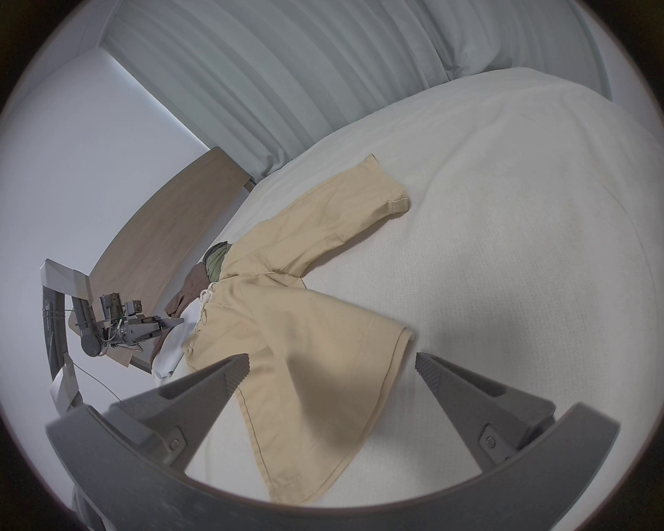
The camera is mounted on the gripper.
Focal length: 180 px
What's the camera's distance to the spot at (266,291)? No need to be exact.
7 in
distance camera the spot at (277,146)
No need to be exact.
44 in
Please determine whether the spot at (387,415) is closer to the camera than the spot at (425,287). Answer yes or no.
yes
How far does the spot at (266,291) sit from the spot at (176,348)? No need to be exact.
16 in
